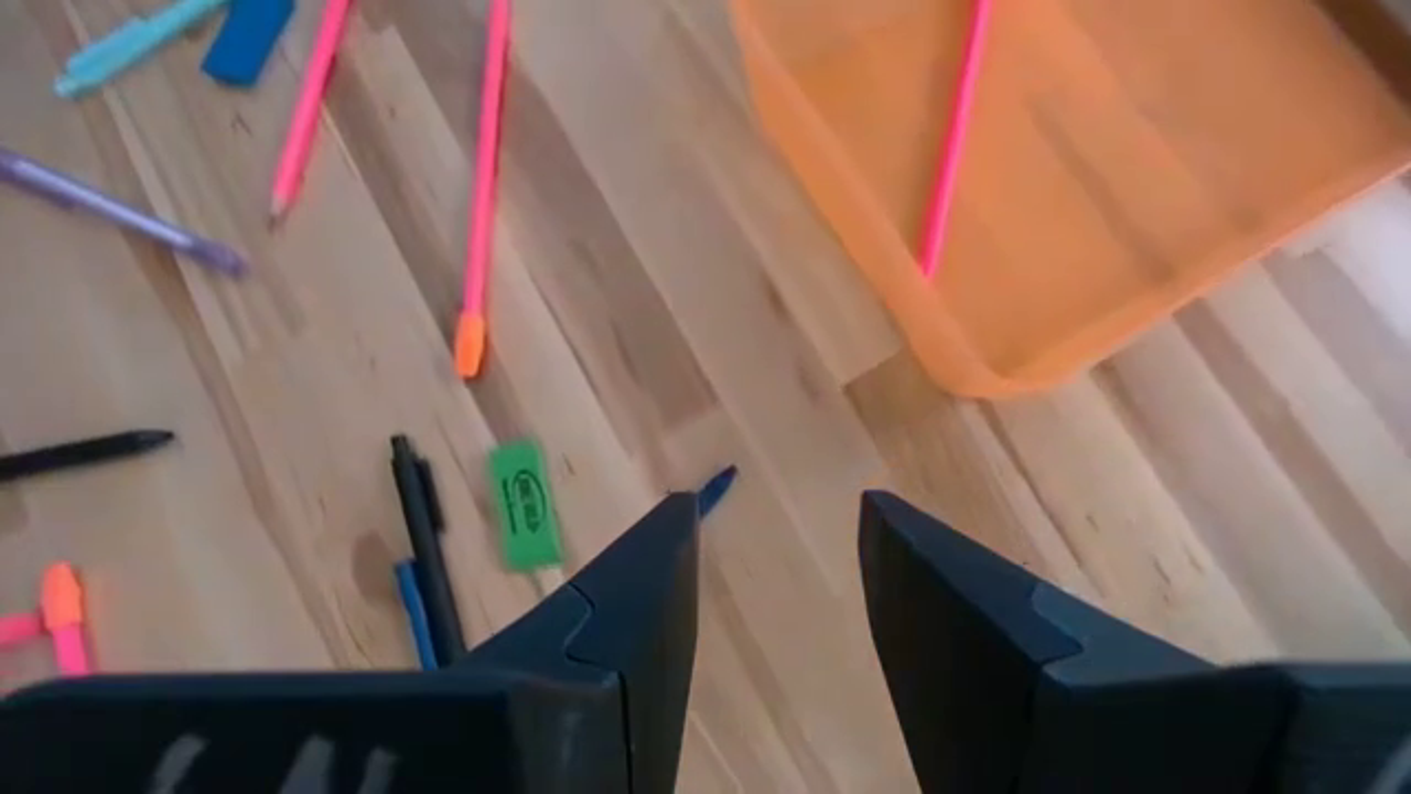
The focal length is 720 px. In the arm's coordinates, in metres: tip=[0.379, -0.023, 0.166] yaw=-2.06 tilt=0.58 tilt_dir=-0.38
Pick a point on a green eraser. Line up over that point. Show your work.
Green eraser: pixel (516, 462)
Going straight down, the gripper lands at: (779, 540)
Error right in the image ≈ -0.105 m
Error up in the image ≈ 0.031 m
Image right, in the arm's axes = (cos(yaw), sin(yaw)) = (cos(-2.06), sin(-2.06)) = (-0.470, -0.883)
Image up, in the arm's axes = (-sin(yaw), cos(yaw)) = (0.883, -0.470)
Move = error right · image right + error up · image up = -0.105 · (-0.470, -0.883) + 0.031 · (0.883, -0.470) = (0.077, 0.078) m
New position = tip + move = (0.379, -0.023) + (0.077, 0.078) = (0.456, 0.055) m
Distance to move = √(0.077² + 0.078²) = 0.110 m
Already lined up (within 0.02 m)? 0.110 ≥ 0.02, so no
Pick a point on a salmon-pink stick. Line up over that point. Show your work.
Salmon-pink stick: pixel (953, 151)
Going straight down, the gripper lands at: (779, 540)
Error right in the image ≈ 0.076 m
Error up in the image ≈ 0.162 m
Image right, in the arm's axes = (cos(yaw), sin(yaw)) = (cos(-2.06), sin(-2.06)) = (-0.470, -0.883)
Image up, in the arm's axes = (-sin(yaw), cos(yaw)) = (0.883, -0.470)
Move = error right · image right + error up · image up = 0.076 · (-0.470, -0.883) + 0.162 · (0.883, -0.470) = (0.107, -0.143) m
New position = tip + move = (0.379, -0.023) + (0.107, -0.143) = (0.486, -0.166) m
Distance to move = √(0.107² + (-0.143)²) = 0.179 m
Already lined up (within 0.02 m)? 0.179 ≥ 0.02, so no
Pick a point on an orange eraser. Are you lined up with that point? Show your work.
Orange eraser: pixel (60, 594)
Going straight down, the gripper lands at: (779, 540)
Error right in the image ≈ -0.284 m
Error up in the image ≈ -0.021 m
Image right, in the arm's axes = (cos(yaw), sin(yaw)) = (cos(-2.06), sin(-2.06)) = (-0.470, -0.883)
Image up, in the arm's axes = (-sin(yaw), cos(yaw)) = (0.883, -0.470)
Move = error right · image right + error up · image up = -0.284 · (-0.470, -0.883) + (-0.021) · (0.883, -0.470) = (0.115, 0.261) m
New position = tip + move = (0.379, -0.023) + (0.115, 0.261) = (0.494, 0.238) m
Distance to move = √(0.115² + 0.261²) = 0.285 m
Lined up (within 0.02 m)? 0.285 ≥ 0.02, so no
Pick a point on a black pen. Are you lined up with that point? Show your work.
Black pen: pixel (95, 451)
Going straight down, the gripper lands at: (779, 540)
Error right in the image ≈ -0.277 m
Error up in the image ≈ 0.036 m
Image right, in the arm's axes = (cos(yaw), sin(yaw)) = (cos(-2.06), sin(-2.06)) = (-0.470, -0.883)
Image up, in the arm's axes = (-sin(yaw), cos(yaw)) = (0.883, -0.470)
Move = error right · image right + error up · image up = -0.277 · (-0.470, -0.883) + 0.036 · (0.883, -0.470) = (0.162, 0.228) m
New position = tip + move = (0.379, -0.023) + (0.162, 0.228) = (0.541, 0.205) m
Distance to move = √(0.162² + 0.228²) = 0.280 m
Lined up (within 0.02 m)? 0.280 ≥ 0.02, so no
